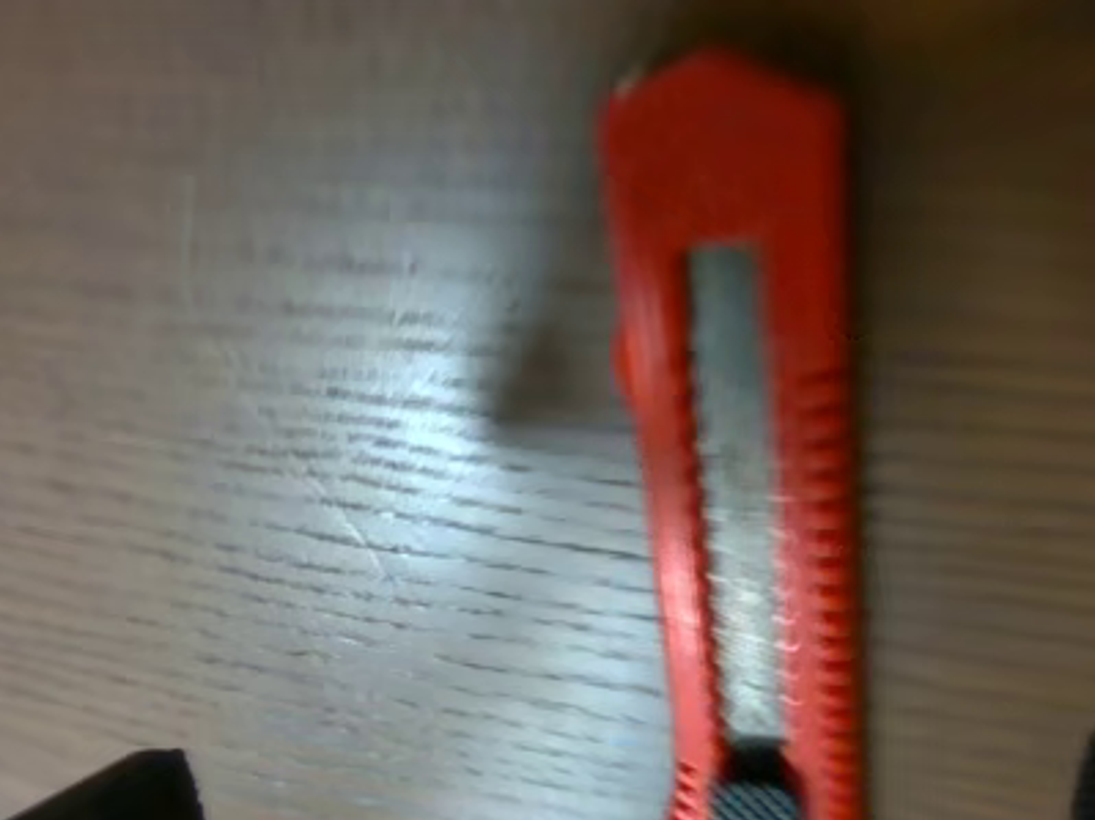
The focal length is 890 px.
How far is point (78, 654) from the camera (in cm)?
16.8
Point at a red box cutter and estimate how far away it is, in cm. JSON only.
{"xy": [723, 135], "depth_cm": 8.9}
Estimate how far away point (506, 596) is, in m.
0.137
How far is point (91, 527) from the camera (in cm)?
15.1
